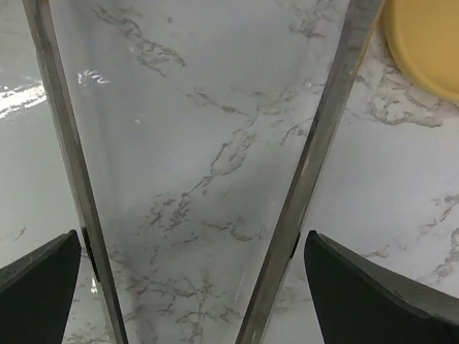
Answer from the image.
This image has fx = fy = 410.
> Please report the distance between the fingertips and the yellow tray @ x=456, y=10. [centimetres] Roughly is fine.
15 centimetres
